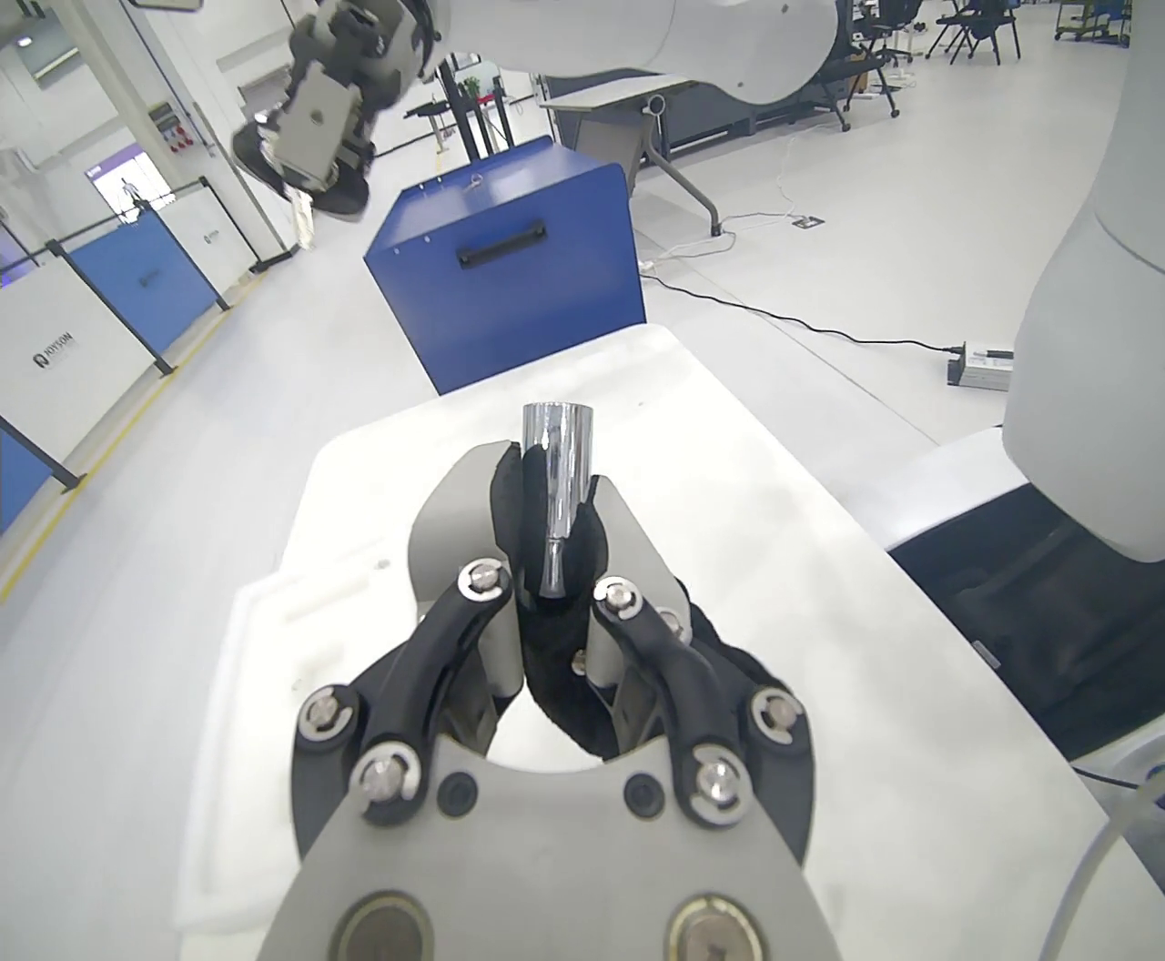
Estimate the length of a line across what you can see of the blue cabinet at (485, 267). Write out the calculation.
Real span ≈ 40.3 cm
Opposite edges: (387, 303), (630, 216)
Span in pixels = √((630 − 387)² + (303 − 216)²) = 258 px
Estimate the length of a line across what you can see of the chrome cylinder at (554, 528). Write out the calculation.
Real span ≈ 5.2 cm
Opposite edges: (553, 597), (558, 401)
Span in pixels = √((558 − 553)² + (597 − 401)²) = 196 px
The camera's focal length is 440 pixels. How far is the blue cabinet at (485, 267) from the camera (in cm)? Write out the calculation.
Depth = focal length × real span ÷ span in pixels = 440 × 40.3 ÷ 258 = 68.7 cm
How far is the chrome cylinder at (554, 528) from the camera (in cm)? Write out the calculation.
Depth = focal length × real span ÷ span in pixels = 440 × 5.2 ÷ 196 = 11.7 cm
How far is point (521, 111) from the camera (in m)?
4.456
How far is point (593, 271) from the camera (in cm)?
70.2
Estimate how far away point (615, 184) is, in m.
0.629
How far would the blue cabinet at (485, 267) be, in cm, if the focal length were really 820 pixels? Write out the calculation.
Depth = focal length × real span ÷ span in pixels = 820 × 40.3 ÷ 258 = 128.1 cm
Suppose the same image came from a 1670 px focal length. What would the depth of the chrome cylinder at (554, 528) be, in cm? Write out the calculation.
Depth = focal length × real span ÷ span in pixels = 1670 × 5.2 ÷ 196 = 44.3 cm
